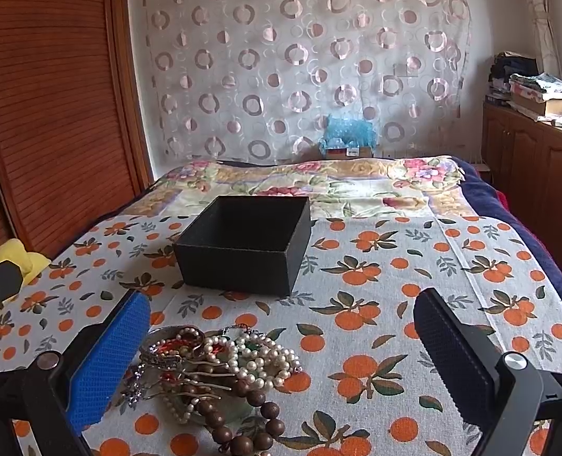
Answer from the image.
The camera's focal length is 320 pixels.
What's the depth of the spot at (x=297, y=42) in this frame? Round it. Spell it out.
one hundred eighty-five centimetres
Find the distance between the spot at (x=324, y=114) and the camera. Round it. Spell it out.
two hundred eight centimetres
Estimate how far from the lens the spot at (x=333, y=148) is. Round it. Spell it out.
two hundred one centimetres
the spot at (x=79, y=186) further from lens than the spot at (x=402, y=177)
nope
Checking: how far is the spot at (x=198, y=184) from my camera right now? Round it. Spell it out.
one hundred forty-two centimetres
